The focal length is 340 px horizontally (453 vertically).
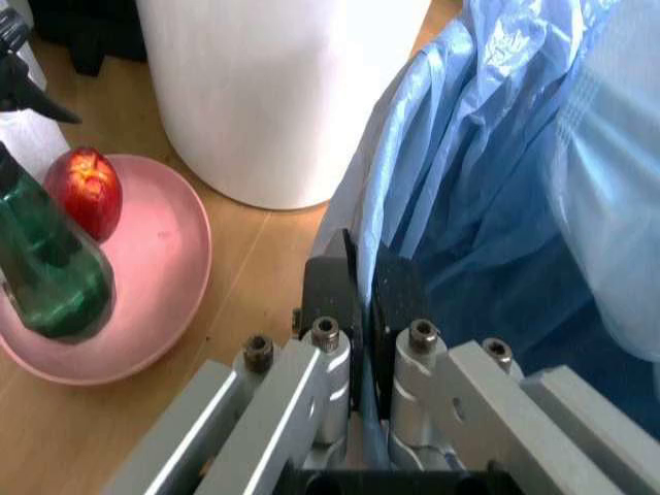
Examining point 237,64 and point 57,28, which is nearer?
point 237,64

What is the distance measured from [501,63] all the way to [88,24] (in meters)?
0.58

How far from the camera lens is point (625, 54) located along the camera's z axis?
15.4 cm

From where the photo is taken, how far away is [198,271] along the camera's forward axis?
1.301 ft

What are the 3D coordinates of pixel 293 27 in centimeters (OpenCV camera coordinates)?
(-2.9, -14.5, 29.1)

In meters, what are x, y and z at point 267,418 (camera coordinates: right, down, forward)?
(-0.012, 0.025, 0.067)

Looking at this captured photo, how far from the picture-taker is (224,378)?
79 millimetres

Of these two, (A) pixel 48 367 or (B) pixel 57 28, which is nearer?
(A) pixel 48 367

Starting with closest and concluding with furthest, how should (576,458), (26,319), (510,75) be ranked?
1. (576,458)
2. (510,75)
3. (26,319)

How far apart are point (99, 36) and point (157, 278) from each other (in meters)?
0.31

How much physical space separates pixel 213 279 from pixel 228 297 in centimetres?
2.5

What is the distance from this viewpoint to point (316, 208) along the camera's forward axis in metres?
0.49

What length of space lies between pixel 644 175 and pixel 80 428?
1.495 feet

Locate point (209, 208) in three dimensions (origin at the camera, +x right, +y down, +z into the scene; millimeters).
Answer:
(-157, -40, 448)

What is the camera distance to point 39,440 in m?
0.31

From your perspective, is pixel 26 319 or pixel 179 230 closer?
pixel 26 319

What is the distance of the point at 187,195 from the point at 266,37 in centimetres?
19.4

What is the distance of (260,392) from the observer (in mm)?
72

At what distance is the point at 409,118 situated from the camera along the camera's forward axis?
0.419ft

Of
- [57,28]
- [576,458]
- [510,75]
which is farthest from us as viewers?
[57,28]

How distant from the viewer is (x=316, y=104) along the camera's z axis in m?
0.35

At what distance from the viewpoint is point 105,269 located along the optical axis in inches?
13.20

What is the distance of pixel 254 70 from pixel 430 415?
0.995 ft
